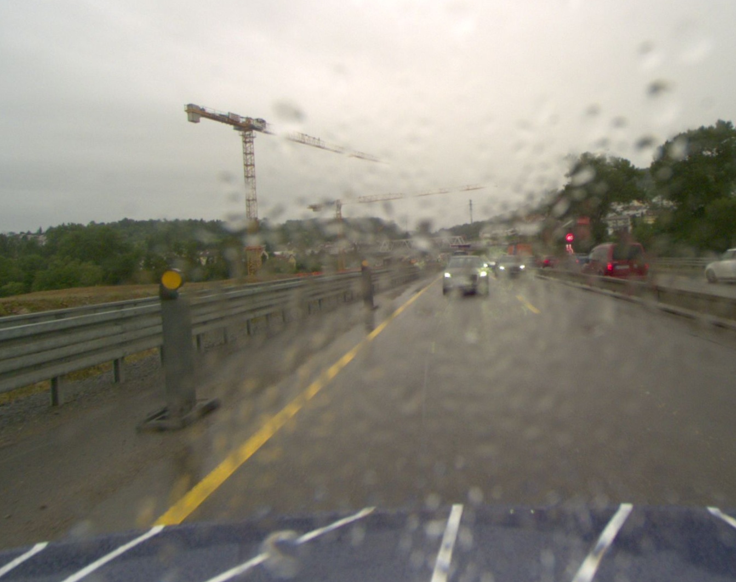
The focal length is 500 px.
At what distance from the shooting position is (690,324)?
372 inches

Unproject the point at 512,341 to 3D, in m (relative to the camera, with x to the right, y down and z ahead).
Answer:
(2.77, 0.94, 9.03)

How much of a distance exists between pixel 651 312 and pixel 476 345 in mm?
5855

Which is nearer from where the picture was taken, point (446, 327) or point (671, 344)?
point (671, 344)

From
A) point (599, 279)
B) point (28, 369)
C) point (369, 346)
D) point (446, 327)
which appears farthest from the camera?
point (599, 279)

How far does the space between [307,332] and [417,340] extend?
3.14m

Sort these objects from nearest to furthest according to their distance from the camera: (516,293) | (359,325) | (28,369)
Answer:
(28,369)
(359,325)
(516,293)

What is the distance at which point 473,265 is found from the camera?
2107cm

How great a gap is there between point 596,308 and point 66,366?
11.6m

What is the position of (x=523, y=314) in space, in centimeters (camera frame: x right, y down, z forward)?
(417, 62, 1255)

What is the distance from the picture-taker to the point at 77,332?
6.69 meters

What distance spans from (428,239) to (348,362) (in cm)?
3991

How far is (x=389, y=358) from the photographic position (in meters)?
8.31

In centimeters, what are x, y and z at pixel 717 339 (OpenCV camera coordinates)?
(616, 89, 782)

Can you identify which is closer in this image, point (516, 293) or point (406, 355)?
point (406, 355)

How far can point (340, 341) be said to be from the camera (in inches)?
410

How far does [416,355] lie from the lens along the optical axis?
834 cm

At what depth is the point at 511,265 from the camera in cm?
3196

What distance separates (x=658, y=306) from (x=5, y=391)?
12.0 m

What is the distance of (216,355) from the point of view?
10.0 metres

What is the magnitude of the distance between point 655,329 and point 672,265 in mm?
35024

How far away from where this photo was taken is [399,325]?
12017mm
